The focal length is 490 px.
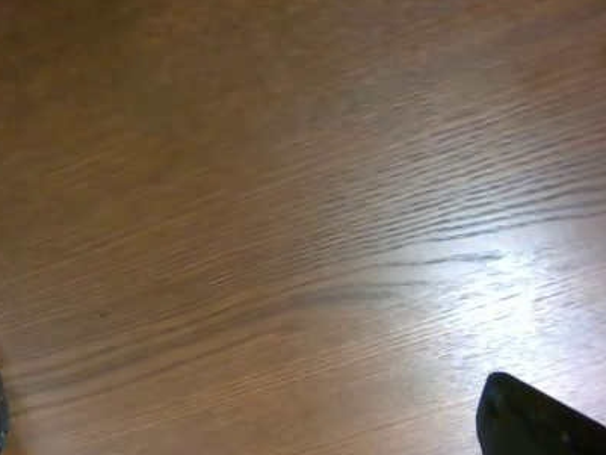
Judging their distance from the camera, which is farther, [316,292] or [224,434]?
[224,434]

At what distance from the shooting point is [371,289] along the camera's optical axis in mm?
223

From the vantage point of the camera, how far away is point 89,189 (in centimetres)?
18.7

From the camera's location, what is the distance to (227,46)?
0.576 feet

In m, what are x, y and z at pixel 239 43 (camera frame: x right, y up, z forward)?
(-0.023, 0.067, 0.176)

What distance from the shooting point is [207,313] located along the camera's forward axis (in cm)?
21.6

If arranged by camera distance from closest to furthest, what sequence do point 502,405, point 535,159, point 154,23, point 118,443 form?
point 502,405 → point 154,23 → point 535,159 → point 118,443

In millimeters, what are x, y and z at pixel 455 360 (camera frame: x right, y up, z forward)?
(71, -63, 244)

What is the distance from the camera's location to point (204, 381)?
0.753ft

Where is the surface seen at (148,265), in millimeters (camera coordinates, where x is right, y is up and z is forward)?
(-66, -16, 203)

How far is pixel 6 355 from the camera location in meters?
0.210

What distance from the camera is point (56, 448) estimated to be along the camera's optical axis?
9.16 inches

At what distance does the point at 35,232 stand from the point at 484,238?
0.622 feet

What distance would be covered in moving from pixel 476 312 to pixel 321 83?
127mm

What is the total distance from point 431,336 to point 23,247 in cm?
18.6

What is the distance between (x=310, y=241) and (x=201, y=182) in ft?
0.171

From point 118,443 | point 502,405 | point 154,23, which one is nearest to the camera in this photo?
point 502,405

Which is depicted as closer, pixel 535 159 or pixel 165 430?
pixel 535 159

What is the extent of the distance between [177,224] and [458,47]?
0.419 ft

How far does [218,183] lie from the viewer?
0.637 feet

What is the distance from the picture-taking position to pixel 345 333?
0.230 m
